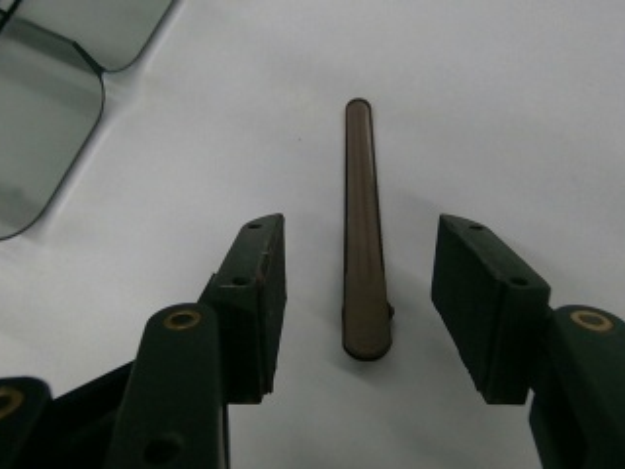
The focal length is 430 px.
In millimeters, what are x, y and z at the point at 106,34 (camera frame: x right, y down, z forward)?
(-71, -69, 148)

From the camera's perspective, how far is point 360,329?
12.1cm

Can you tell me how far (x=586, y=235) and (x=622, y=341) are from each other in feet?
0.237

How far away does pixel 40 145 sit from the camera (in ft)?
0.466

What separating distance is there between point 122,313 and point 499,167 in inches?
4.87

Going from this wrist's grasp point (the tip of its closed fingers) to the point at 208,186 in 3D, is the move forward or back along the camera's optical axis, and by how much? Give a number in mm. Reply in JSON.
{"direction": "forward", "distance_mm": 23}

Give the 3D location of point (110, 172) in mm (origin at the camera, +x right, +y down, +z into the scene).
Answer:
(-65, -20, 139)

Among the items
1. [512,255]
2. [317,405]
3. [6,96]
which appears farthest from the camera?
[6,96]

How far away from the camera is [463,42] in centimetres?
13.9

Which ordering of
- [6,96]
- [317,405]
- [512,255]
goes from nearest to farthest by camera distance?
1. [512,255]
2. [317,405]
3. [6,96]

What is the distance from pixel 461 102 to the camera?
135 mm

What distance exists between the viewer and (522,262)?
0.077m

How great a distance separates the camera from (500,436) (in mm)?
115

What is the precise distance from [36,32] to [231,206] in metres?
0.096

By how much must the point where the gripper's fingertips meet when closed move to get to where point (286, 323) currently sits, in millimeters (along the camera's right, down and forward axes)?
(-20, 20, 13)

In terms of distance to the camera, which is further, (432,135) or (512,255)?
(432,135)

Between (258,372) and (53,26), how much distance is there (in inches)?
5.81

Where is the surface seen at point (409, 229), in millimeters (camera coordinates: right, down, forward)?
(29, -1, 128)

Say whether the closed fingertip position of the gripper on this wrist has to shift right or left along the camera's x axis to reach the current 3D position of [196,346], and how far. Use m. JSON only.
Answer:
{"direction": "left", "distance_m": 0.029}

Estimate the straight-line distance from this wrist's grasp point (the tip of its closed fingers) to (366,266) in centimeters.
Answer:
1.4

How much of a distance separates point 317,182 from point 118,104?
0.238 ft

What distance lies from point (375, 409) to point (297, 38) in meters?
0.120

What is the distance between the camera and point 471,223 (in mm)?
93

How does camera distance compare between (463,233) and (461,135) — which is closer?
(463,233)

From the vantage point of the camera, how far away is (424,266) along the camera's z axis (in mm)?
126

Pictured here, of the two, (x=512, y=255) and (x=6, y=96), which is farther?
(x=6, y=96)

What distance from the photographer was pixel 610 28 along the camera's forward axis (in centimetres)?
13.6
